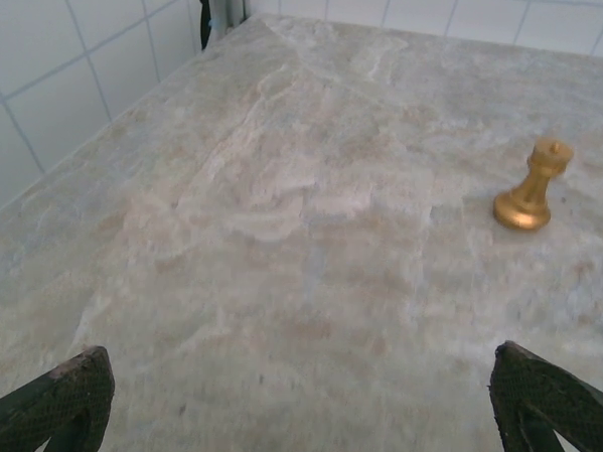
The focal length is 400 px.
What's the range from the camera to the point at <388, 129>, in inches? Roughly 11.4 inches.
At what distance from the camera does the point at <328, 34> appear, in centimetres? It's about 42.3 centimetres away.
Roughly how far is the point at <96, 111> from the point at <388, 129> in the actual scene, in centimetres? Looks like 25.3 centimetres.
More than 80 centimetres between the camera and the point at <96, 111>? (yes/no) No
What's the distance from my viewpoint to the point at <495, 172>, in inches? Roughly 10.0 inches from the viewpoint.
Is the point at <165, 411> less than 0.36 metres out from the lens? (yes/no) Yes
